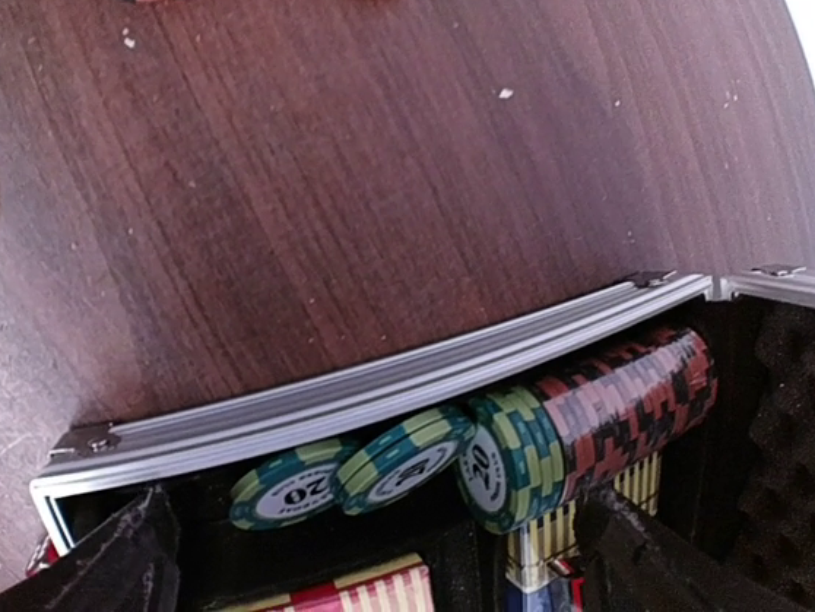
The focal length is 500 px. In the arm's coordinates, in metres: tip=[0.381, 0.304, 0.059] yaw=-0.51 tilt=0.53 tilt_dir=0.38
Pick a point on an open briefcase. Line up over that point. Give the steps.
Open briefcase: pixel (379, 381)
Where the gripper would land: (357, 495)
Error right in the picture ≈ 0.009 m
Error up in the picture ≈ 0.025 m
Picture right, in the arm's axes = (cos(yaw), sin(yaw)) = (cos(-0.51), sin(-0.51)) = (0.873, -0.488)
Picture up, in the arm's axes = (-sin(yaw), cos(yaw)) = (0.488, 0.873)
Move = error right × picture right + error up × picture up = 0.009 × (0.873, -0.488) + 0.025 × (0.488, 0.873) = (0.020, 0.017) m
Target = tip + move = (0.381, 0.304) + (0.020, 0.017) = (0.401, 0.321) m
Length of the move = √(0.020² + 0.017²) = 0.026 m
Lined up already (within 0.02 m)? 0.026 ≥ 0.02, so no
